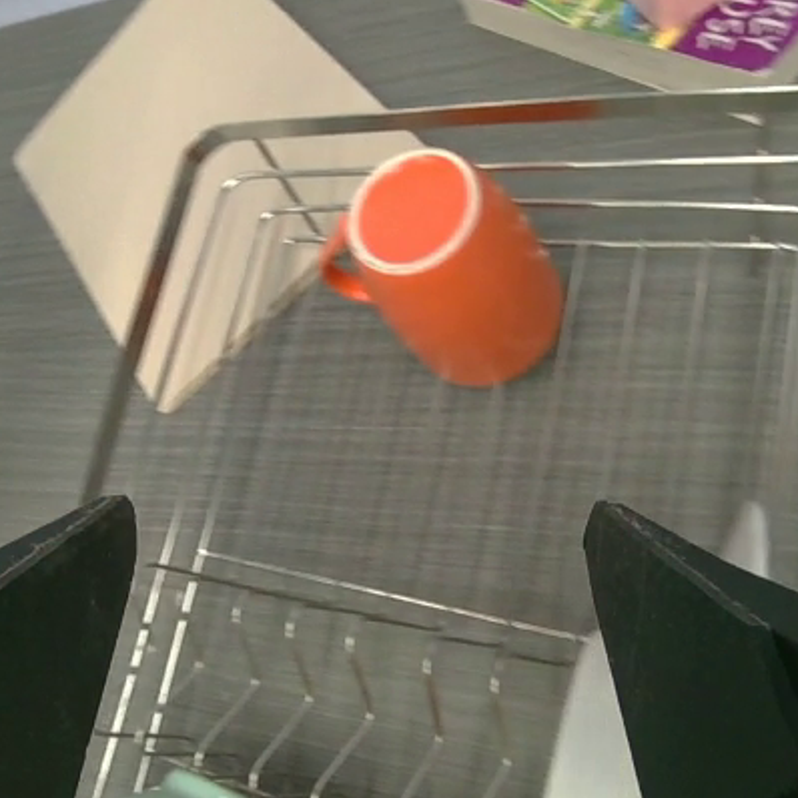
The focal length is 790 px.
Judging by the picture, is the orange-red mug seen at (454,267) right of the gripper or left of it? Right
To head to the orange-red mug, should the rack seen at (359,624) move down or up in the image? Up
